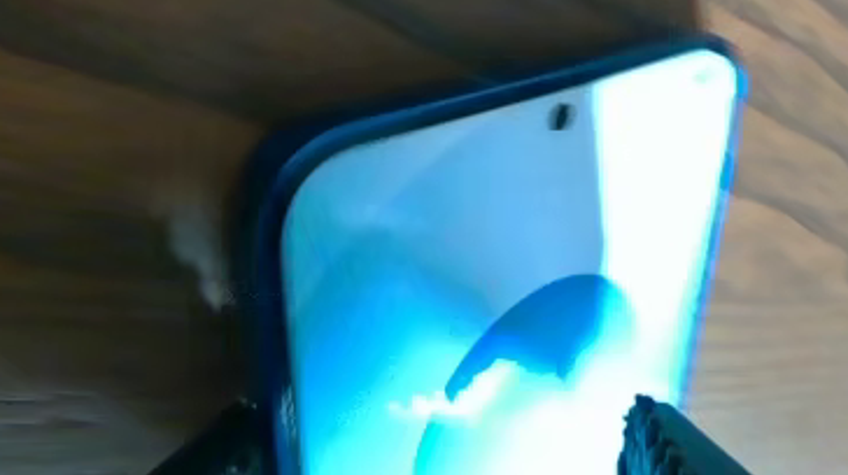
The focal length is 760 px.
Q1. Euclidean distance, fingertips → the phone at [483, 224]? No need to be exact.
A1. 0.03m

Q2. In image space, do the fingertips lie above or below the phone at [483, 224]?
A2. below

